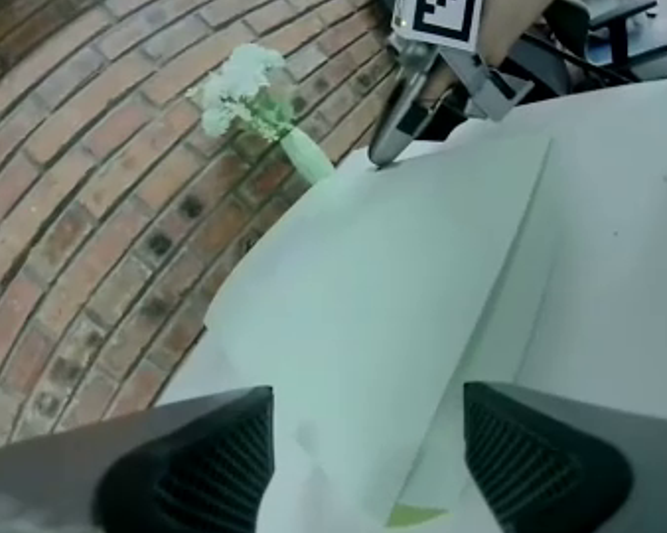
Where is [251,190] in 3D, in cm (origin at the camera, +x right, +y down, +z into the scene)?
(-14.8, -13.4, 52.0)

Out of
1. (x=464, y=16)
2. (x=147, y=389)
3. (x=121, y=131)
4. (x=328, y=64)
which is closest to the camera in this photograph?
(x=464, y=16)

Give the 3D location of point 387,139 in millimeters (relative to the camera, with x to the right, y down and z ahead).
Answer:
(52, -125, 273)

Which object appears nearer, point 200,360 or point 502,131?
point 502,131

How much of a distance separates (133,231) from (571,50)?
57.03 inches

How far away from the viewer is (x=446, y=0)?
0.573 feet

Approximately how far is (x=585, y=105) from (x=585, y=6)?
93.9 cm

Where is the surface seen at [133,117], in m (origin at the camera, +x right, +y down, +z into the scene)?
(-0.322, -0.227, 0.398)

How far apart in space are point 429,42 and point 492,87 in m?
0.085

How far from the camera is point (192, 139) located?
0.453m

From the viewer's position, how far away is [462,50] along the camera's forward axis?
0.196 meters

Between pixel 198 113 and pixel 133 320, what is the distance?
0.354 metres

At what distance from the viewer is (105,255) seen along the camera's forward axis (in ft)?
1.332

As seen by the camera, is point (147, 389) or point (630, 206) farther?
point (147, 389)

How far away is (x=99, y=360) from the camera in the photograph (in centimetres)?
41.1

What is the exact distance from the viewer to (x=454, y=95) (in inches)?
9.61

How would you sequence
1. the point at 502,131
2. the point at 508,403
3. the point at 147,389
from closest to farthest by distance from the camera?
the point at 508,403 → the point at 502,131 → the point at 147,389

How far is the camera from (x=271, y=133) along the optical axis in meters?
0.403

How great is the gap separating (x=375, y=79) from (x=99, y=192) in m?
0.624

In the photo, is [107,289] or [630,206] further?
[107,289]

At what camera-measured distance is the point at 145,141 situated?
16.32 inches

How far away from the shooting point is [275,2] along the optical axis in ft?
1.581

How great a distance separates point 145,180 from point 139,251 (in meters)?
0.111
